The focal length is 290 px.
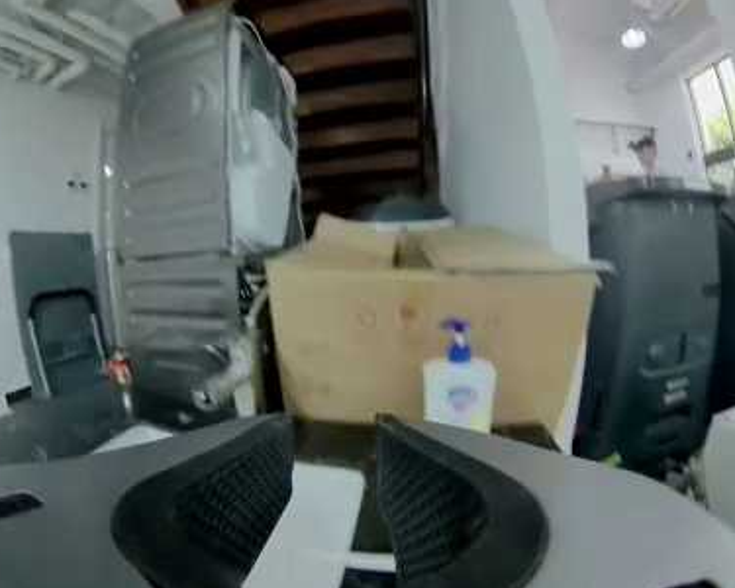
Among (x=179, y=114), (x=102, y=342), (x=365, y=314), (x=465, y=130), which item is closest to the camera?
(x=365, y=314)

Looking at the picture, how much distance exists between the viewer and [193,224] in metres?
0.76

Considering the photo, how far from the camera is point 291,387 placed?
527 mm

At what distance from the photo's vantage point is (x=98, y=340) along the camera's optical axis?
5.317 feet

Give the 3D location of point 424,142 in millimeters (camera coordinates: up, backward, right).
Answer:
(1040, -1876, 406)

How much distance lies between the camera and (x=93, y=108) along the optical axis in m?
1.49

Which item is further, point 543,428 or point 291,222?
point 291,222

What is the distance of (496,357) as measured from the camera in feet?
1.44

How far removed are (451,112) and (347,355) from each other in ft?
5.27

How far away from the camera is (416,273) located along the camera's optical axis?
0.42 metres

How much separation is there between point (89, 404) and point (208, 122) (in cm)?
209.4

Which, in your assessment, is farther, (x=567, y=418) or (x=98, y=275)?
(x=98, y=275)

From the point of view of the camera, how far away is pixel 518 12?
0.52 m

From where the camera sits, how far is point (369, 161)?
2123mm

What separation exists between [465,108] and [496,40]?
21.25 inches

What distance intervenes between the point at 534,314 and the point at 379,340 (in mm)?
234

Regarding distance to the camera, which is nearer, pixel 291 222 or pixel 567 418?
pixel 567 418

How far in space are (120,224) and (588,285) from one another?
123.3cm

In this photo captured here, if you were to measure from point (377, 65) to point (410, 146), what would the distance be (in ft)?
2.29

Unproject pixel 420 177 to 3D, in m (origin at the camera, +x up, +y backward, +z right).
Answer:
(0.907, -2.199, 0.424)

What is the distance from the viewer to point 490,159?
950 mm

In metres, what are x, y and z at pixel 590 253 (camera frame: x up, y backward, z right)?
(0.106, -0.768, 0.664)

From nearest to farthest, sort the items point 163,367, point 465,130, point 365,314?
point 365,314, point 163,367, point 465,130
